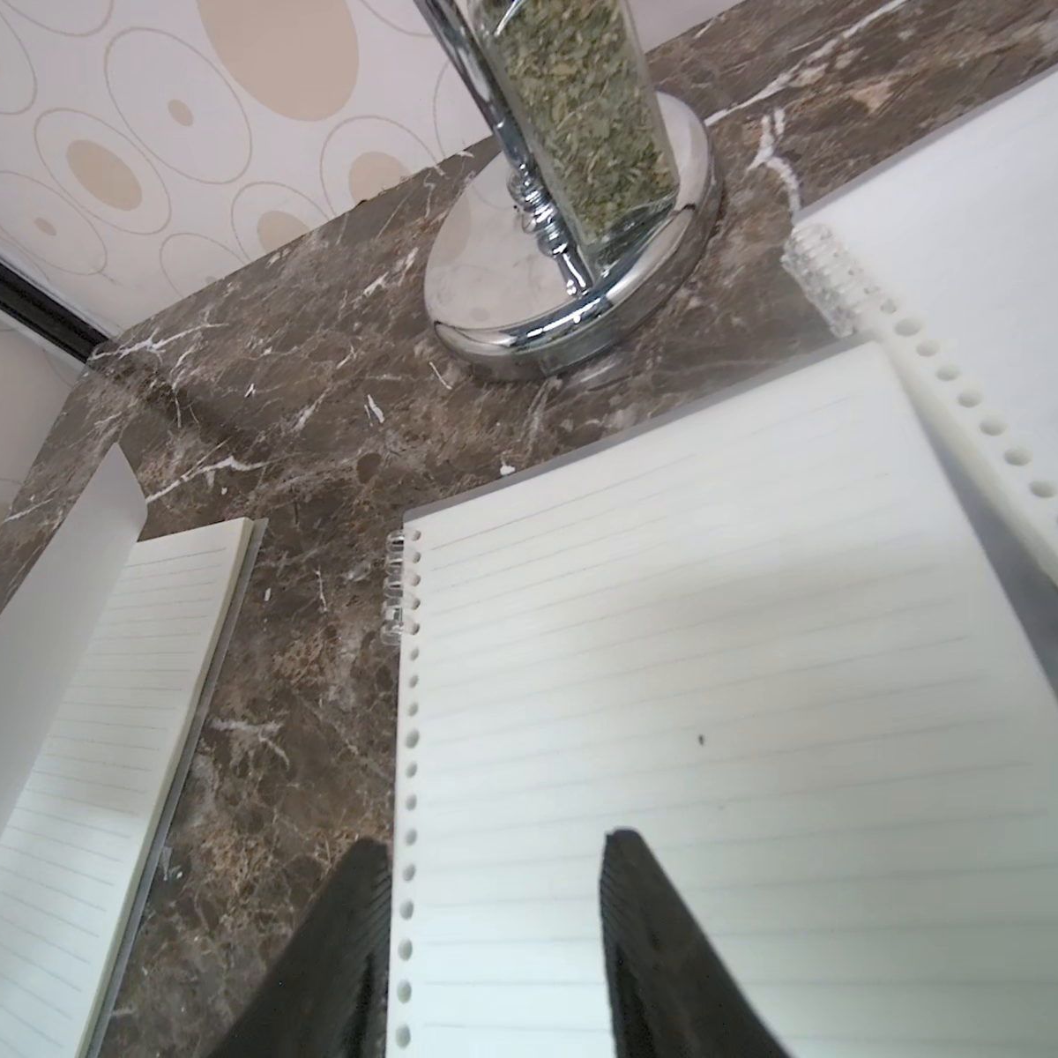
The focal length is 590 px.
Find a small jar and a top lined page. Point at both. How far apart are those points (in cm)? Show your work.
Small jar: pixel (564, 56), depth ≈ 18.3 cm
Top lined page: pixel (718, 651), depth ≈ 16.7 cm
Difference in the image plane ≈ 17.3 cm
Depth difference = 18.3 − 16.7 = 1.6 cm
Distance = √(difference in the image plane² + depth difference²) = √(17.3² + 1.6²) = 17.4 cm
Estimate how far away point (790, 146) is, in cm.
23.9
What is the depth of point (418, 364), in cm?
31.1
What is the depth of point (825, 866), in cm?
13.4
